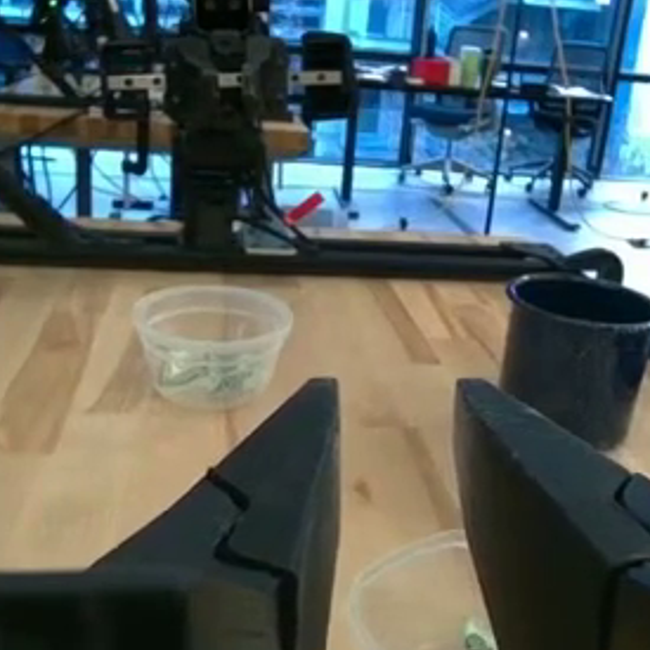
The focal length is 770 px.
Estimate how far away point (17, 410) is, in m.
0.475
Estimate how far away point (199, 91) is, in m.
0.564
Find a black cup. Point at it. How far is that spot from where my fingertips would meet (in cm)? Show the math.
Where the fingertips would meet: at (415, 421), depth: about 10.9 cm
Black cup: at (594, 329), depth: about 45.4 cm
Ahead = object depth - fingertip depth = 45.4 - 10.9 = 34.5 cm
Right of the fingertips: about 13.9 cm
Down from the fingertips: about 0.5 cm
Straight-line distance = sqrt(ahead^2 + right^2 + down^2) = sqrt(34.5^2 + 13.9^2 + 0.5^2) = 37.2 cm
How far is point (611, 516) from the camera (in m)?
0.067
